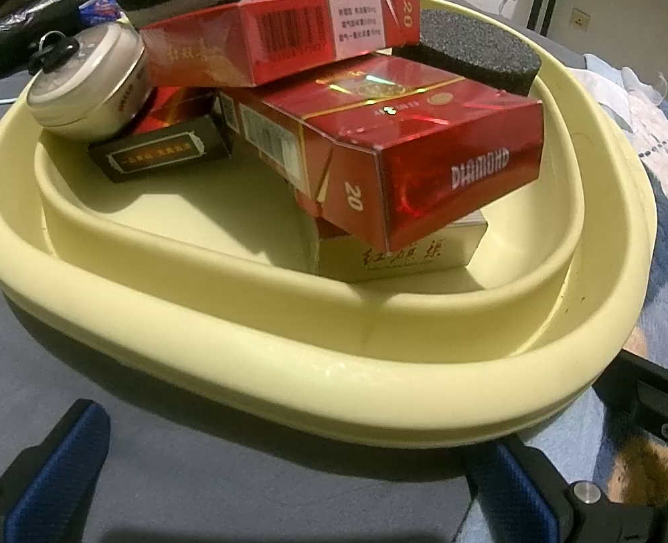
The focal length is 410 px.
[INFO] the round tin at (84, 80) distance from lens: 10.8 cm.
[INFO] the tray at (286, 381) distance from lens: 7.5 cm.
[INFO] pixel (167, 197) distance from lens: 14.8 cm.
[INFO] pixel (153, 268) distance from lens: 10.2 cm.
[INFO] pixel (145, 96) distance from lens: 13.3 cm.
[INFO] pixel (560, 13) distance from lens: 135.1 cm.
